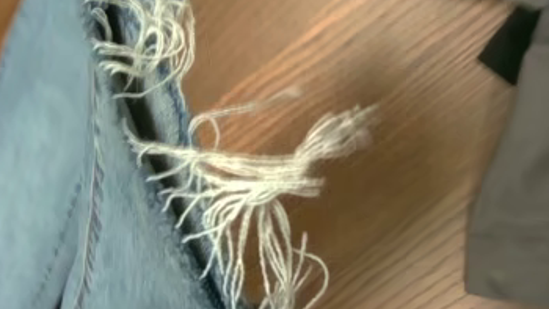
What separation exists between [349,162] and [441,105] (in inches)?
3.15

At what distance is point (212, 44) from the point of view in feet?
1.391

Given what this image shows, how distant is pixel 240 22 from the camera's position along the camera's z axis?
1.353 feet

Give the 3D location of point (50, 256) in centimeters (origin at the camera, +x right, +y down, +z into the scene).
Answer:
(-23.2, 10.6, 51.8)

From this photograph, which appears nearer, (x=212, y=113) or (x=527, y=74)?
(x=527, y=74)

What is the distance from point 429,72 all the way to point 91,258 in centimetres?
35.1

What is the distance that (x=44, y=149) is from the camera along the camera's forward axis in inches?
19.69

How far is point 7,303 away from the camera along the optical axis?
0.546 m

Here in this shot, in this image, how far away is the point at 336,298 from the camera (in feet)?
1.384

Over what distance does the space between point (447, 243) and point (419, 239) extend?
0.80 inches

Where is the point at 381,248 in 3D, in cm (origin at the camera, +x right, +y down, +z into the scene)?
(8.3, 7.3, 40.3)

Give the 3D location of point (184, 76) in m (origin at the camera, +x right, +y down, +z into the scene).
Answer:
(-0.079, -0.068, 0.437)

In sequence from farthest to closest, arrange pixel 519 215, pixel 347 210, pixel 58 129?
pixel 58 129 → pixel 347 210 → pixel 519 215

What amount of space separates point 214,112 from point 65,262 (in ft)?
0.762

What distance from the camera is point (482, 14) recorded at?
35.3 centimetres

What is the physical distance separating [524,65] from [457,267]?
0.508 ft

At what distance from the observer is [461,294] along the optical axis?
0.388 m

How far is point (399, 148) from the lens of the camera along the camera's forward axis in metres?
0.386

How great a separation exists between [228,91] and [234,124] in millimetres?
28

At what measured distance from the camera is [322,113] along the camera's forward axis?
1.318 feet

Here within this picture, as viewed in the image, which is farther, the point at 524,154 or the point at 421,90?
the point at 421,90

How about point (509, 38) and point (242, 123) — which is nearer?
point (509, 38)

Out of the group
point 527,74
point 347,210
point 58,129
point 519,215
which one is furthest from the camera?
point 58,129
